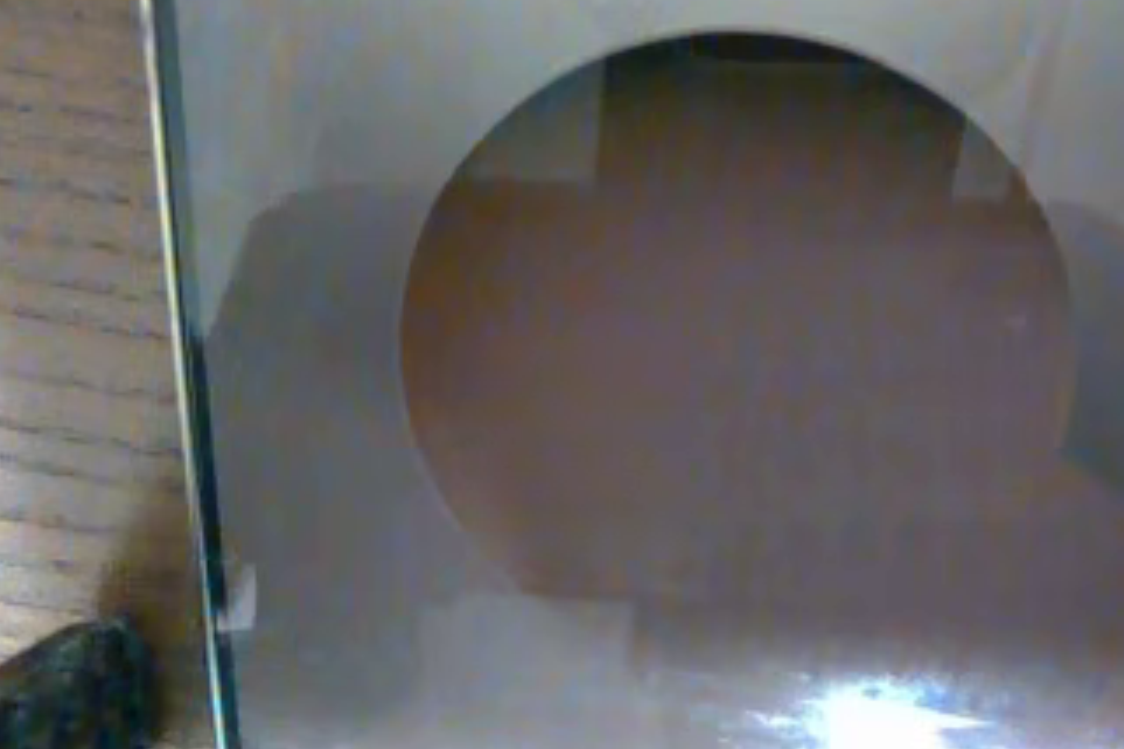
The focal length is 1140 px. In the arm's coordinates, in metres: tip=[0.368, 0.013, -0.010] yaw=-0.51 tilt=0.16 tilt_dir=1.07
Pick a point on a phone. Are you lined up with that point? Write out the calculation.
Phone: at (758, 190)
Where the gripper would land: (686, 698)
Offset right in the image: about 0.004 m
Offset up in the image: about 0.044 m
Image right, in the arm's axes = (cos(yaw), sin(yaw)) = (cos(-0.51), sin(-0.51)) = (0.873, -0.488)
Image up, in the arm's axes = (-sin(yaw), cos(yaw)) = (0.488, 0.873)
Move = offset right * image right + offset up * image up = 0.004 * (0.873, -0.488) + 0.044 * (0.488, 0.873) = (0.025, 0.036) m
Goal = tip + move = (0.368, 0.013) + (0.025, 0.036) = (0.393, 0.049) m
Length of the move = sqrt(0.025^2 + 0.036^2) = 0.044 m
Lined up (within 0.02 m)? 0.044 >= 0.02, so no
